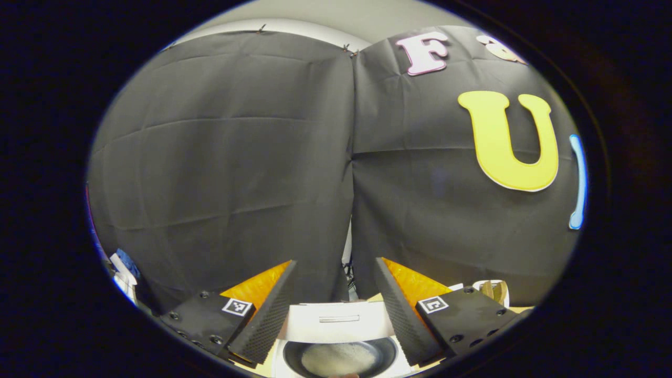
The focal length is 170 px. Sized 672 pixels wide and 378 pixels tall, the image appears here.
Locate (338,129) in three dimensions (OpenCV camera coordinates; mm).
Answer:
(6, -286, 631)

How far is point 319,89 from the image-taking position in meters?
0.576

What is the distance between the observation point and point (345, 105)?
2.065 feet

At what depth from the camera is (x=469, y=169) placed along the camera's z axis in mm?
356

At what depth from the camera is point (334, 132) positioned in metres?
0.626

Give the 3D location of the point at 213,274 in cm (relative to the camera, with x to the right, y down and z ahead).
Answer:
(-47.7, 36.2, 44.2)

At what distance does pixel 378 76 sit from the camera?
537 mm

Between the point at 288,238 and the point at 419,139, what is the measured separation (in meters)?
0.604

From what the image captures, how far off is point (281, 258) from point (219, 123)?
603 mm

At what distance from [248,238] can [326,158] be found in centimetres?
44.8

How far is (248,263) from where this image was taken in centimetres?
51.8

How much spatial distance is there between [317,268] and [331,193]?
36.5 cm

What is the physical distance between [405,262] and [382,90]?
0.781 m

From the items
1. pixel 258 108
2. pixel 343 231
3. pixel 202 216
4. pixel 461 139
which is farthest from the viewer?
pixel 343 231

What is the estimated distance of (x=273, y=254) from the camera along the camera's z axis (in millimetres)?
564

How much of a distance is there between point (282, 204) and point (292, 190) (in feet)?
0.223

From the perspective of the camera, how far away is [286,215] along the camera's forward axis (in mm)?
580

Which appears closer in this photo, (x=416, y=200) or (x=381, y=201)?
(x=416, y=200)

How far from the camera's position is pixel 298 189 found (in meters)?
0.593

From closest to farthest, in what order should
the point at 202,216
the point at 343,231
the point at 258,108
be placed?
the point at 202,216, the point at 258,108, the point at 343,231

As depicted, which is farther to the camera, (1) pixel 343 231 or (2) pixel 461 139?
(1) pixel 343 231

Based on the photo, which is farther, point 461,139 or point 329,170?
point 329,170

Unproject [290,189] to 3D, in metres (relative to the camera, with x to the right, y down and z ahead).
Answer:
(-0.167, -0.011, 0.579)
